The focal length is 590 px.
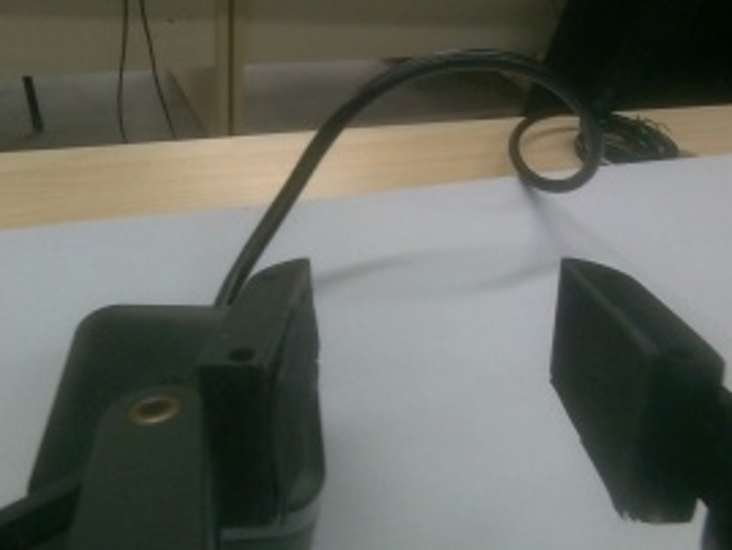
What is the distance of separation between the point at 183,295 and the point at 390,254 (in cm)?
9.5

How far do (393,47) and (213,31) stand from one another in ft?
1.563

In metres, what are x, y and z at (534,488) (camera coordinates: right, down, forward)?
(0.057, 0.073, 0.199)

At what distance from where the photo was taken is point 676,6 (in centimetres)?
124.8

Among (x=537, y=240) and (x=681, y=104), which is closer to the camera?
(x=537, y=240)

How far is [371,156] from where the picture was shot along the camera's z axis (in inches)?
15.00

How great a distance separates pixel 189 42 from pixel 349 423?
1.272 meters

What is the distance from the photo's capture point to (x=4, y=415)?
192 mm

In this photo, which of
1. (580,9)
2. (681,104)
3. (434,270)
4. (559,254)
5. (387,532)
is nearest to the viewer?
(387,532)

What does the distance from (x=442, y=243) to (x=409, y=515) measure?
0.465 feet

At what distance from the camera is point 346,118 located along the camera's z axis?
220 millimetres

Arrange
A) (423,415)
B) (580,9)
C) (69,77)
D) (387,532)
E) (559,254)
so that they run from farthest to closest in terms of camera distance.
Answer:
(69,77) → (580,9) → (559,254) → (423,415) → (387,532)

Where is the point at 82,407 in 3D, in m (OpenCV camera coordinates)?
(-0.062, 0.029, 0.131)

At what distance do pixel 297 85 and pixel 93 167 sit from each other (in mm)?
1462

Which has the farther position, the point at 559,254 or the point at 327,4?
the point at 327,4

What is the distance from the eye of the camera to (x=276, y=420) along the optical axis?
0.077 metres

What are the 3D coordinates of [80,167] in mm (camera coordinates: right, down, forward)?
(-157, -59, 326)

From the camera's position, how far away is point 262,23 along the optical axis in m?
1.345

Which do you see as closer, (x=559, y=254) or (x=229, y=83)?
(x=559, y=254)

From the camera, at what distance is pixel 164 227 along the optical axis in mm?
268

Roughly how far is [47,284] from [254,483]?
0.193 m

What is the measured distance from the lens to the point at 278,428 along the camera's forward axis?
0.257 ft

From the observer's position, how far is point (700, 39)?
4.006 ft
